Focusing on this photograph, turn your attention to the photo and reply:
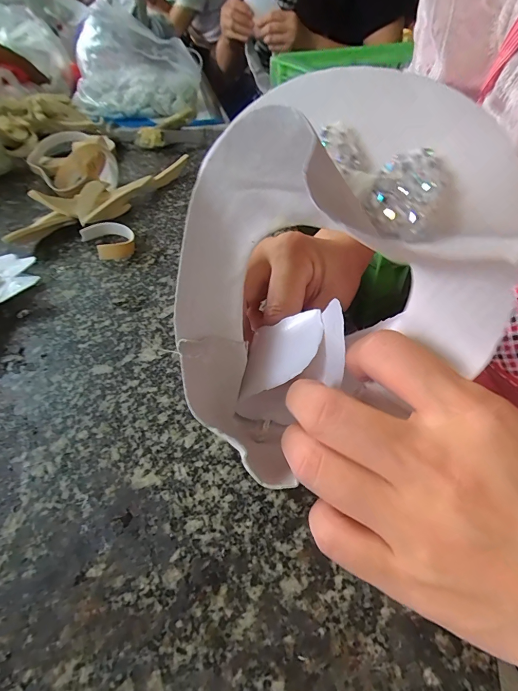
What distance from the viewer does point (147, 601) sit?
0.462ft

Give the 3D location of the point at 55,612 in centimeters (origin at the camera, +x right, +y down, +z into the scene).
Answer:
(-7.9, 10.4, 13.9)

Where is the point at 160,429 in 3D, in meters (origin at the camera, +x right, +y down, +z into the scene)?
(-0.054, 0.046, 0.195)

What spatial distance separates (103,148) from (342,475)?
0.43 meters

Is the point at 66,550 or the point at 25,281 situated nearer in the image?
the point at 66,550

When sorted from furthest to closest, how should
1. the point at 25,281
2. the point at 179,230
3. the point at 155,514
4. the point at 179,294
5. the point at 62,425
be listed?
1. the point at 179,230
2. the point at 25,281
3. the point at 62,425
4. the point at 155,514
5. the point at 179,294

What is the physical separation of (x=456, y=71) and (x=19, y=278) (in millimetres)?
331

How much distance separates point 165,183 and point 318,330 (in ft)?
1.17

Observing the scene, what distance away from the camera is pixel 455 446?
0.341 feet

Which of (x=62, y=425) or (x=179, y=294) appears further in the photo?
(x=62, y=425)

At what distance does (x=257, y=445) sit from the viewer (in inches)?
6.94

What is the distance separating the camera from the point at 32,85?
0.68 meters

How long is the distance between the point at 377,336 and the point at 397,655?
115 millimetres

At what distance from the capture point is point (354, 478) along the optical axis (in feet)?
0.36

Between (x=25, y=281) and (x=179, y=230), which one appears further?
(x=179, y=230)

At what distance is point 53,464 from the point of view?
18.2 cm

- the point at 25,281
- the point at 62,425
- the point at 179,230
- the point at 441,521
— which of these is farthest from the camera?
the point at 179,230

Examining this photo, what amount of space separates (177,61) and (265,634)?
0.87 meters

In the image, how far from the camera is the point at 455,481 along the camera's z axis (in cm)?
10.0

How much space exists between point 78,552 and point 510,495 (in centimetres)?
16.4

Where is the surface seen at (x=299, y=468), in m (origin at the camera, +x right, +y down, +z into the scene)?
(0.013, 0.040, 0.117)

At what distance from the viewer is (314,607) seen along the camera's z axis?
0.14m

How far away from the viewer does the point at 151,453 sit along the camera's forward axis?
0.18 meters
